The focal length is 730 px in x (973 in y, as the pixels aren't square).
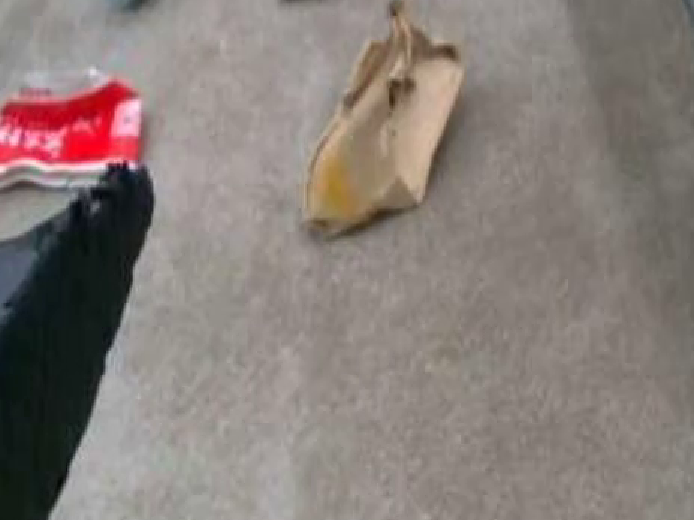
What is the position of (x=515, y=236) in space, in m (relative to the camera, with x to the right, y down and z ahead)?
(0.132, -0.014, 0.563)

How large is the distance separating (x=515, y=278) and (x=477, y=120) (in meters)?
0.15

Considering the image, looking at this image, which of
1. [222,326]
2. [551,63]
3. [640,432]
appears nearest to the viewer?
[640,432]

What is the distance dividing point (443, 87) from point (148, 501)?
0.34 meters

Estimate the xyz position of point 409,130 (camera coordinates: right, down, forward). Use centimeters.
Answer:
(5.4, -8.2, 61.3)

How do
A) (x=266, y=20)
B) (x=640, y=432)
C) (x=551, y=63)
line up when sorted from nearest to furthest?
(x=640, y=432)
(x=551, y=63)
(x=266, y=20)

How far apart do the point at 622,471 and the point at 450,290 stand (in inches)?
6.23

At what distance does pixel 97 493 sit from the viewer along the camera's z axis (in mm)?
494

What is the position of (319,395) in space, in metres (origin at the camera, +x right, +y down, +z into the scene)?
(-0.018, 0.069, 0.509)

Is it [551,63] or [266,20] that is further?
[266,20]

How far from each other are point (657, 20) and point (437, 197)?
287mm

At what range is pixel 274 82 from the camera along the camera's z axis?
73.8 centimetres

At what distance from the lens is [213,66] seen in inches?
30.47

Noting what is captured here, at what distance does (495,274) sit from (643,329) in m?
0.11

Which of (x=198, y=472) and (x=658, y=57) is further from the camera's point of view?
(x=658, y=57)

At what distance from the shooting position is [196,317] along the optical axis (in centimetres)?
56.9

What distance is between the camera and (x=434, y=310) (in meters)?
0.54

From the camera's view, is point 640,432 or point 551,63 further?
point 551,63

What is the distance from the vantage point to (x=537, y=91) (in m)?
0.66

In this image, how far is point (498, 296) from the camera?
0.53 m

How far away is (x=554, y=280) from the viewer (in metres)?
0.53

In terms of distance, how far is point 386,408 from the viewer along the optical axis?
1.619ft

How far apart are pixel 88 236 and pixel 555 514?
386mm
